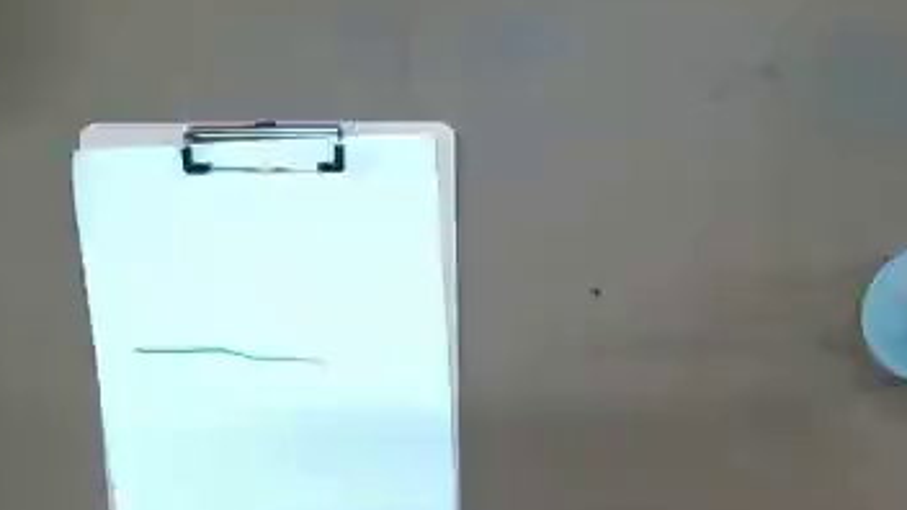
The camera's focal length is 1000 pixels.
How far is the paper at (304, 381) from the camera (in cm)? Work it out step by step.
True span ≈ 21.8 cm
Endpoints: (100, 391), (453, 374)
Span in pixels = √((453 − 100)² + (391 − 374)²) = 353 px
Depth = focal length × true span / span in pixels = 1000 × 21.8 / 353 = 61.8 cm
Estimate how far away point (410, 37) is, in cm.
57.2
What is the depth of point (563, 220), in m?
0.591
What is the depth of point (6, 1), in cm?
57.2
